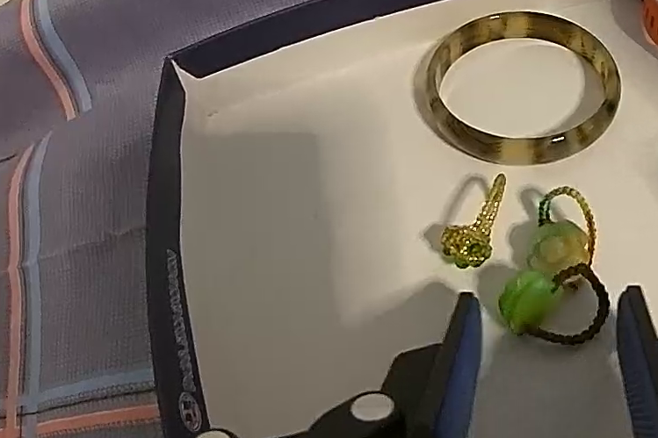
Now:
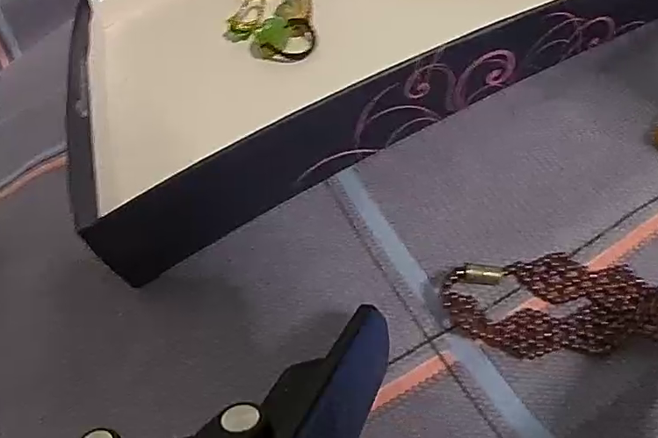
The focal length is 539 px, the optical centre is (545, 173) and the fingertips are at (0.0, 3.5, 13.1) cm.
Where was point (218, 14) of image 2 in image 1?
[407, 172]
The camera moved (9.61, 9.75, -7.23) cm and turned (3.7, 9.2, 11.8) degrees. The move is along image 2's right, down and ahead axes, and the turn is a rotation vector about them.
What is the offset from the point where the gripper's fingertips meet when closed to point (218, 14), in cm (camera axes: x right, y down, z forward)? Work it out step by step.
Same point in image 1: (407, 172)
Lens distortion: too large to triangulate
Estimated depth ~ 21.6 cm
Right of the camera ~ -15.7 cm
Down from the camera ~ -7.6 cm
Offset = (right, down, depth) - fingertips = (-15.7, -7.6, 21.6) - (0.0, 3.5, 13.1) = (-15.7, -11.1, 8.5) cm
Is that point where the fingertips would close? no
